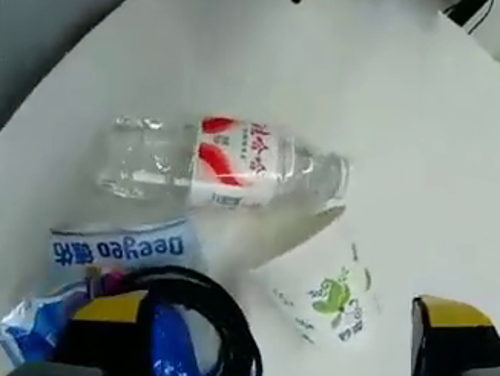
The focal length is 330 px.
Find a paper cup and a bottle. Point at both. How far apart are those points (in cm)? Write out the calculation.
Paper cup: pixel (319, 283), depth ~ 16.5 cm
Bottle: pixel (227, 163), depth ~ 17.9 cm
Difference across the image ~ 8.2 cm
Depth difference = 17.9 - 16.5 = 1.4 cm
Straight-line distance = sqrt(difference across the image**2 + depth difference**2) = sqrt(8.2**2 + 1.4**2) = 8.3 cm
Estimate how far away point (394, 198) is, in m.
0.27
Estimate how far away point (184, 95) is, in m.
0.25
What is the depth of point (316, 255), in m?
0.17
